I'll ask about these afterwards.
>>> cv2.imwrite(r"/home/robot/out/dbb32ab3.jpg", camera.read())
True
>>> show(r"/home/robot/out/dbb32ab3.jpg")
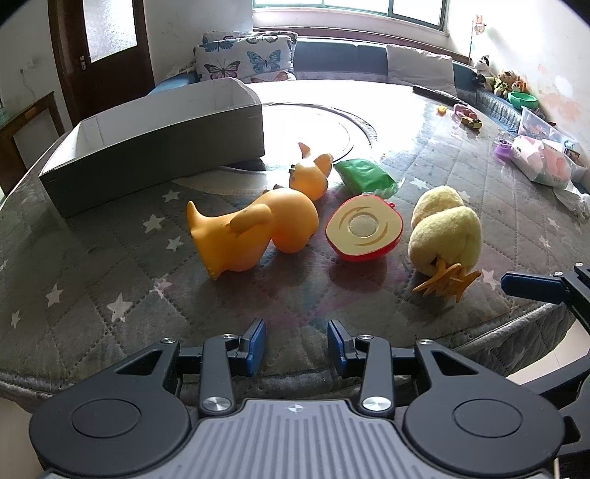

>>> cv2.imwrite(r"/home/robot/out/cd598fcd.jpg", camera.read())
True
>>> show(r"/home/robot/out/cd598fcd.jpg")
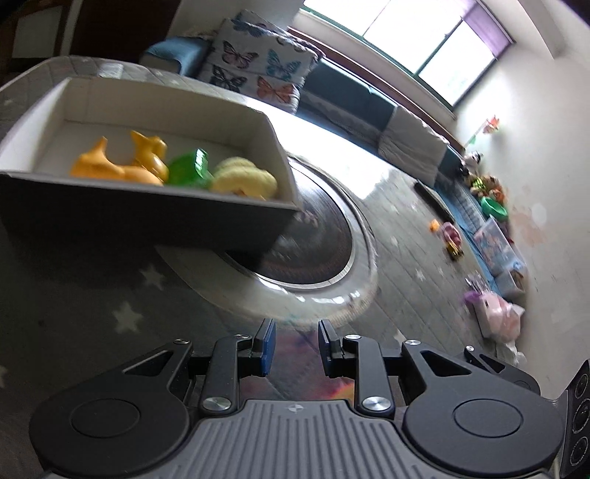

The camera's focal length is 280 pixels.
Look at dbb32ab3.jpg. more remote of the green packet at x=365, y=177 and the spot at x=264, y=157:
spot at x=264, y=157
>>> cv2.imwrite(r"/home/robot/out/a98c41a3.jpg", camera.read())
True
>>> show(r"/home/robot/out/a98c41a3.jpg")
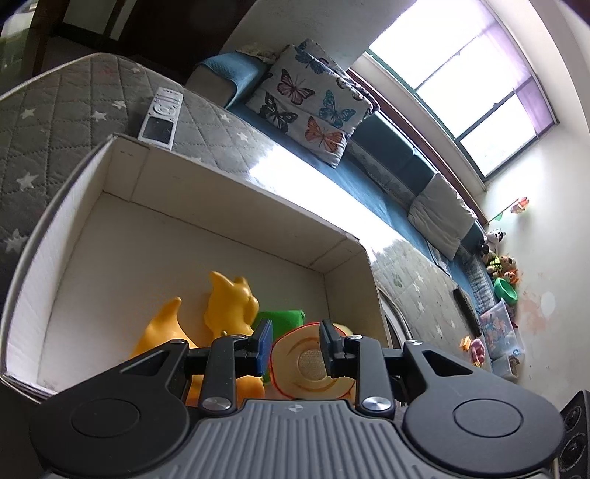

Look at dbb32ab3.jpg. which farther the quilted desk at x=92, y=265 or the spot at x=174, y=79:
spot at x=174, y=79
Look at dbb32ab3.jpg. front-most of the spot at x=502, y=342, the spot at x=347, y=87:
spot at x=502, y=342
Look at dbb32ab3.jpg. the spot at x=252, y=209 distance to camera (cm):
17.6
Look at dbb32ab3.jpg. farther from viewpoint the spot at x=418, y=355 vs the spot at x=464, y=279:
spot at x=464, y=279
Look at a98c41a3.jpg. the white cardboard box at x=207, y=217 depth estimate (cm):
24.7
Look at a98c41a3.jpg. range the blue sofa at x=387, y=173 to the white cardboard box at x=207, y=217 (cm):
179.9
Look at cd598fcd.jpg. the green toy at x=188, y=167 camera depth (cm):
24.0
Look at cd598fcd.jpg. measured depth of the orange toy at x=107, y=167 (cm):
17.2
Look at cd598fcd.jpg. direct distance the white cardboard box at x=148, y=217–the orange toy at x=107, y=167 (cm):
5.8
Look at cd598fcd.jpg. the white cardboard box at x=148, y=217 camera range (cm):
18.8
